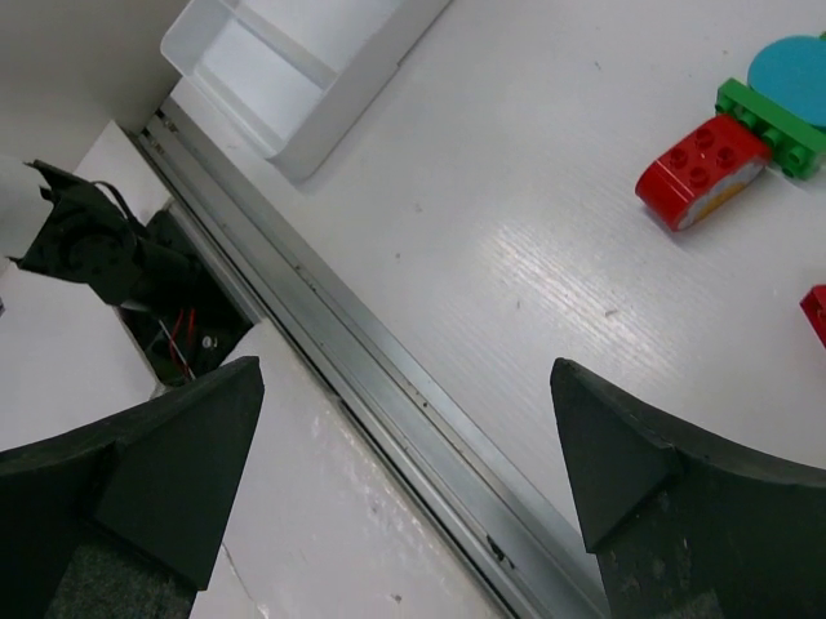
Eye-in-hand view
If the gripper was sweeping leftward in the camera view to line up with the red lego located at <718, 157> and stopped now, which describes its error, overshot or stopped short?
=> overshot
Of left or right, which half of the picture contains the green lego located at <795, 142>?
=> right
